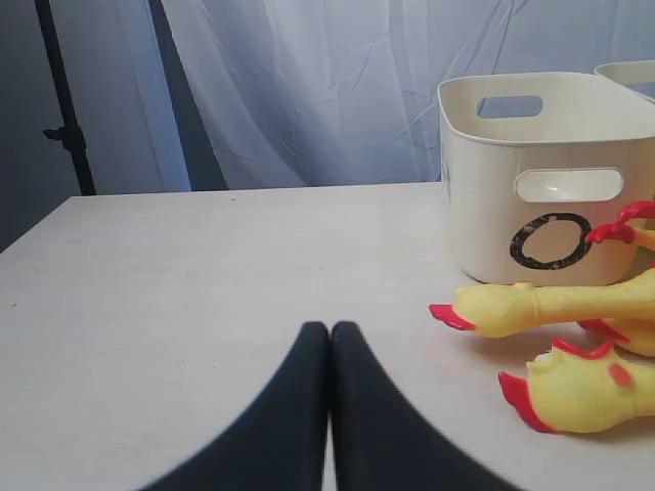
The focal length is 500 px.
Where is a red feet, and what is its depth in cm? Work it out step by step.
Location: (442, 312)
Opposite edges: (431, 304), (474, 329)
Apparent size = √((474 − 431)² + (329 − 304)²) = 50 px
Physical size ≈ 3.9 cm
Distance from the camera = focal length × physical size / apparent size = 500 × 3.9 / 50 = 39.0 cm
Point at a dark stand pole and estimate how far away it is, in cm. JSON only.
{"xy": [72, 137], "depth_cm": 80.9}
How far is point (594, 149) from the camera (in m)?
0.39
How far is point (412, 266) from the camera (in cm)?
51.4
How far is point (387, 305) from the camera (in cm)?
46.1
